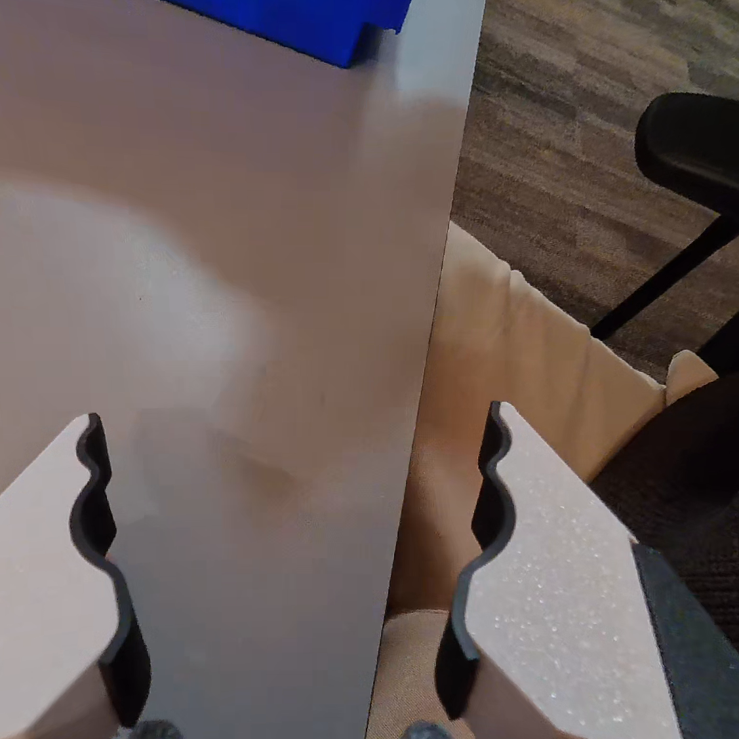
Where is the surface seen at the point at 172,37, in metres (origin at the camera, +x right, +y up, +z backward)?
(-0.101, 0.160, -0.281)

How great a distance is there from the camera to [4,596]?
0.066m

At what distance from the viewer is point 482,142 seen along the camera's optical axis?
176.2 cm

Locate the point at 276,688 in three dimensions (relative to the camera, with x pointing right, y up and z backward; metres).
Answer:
(-0.027, -0.092, -0.136)

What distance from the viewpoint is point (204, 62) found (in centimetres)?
27.9

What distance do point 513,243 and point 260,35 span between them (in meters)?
1.327

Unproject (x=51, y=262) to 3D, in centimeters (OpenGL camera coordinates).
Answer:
(-11.7, 3.7, -18.7)

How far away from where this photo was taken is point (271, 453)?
0.177 meters

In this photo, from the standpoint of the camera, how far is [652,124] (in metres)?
0.343

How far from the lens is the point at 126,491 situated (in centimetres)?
15.2

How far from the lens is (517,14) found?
2.289 metres

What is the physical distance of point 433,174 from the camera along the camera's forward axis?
29.4 centimetres

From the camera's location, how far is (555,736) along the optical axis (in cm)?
5.8
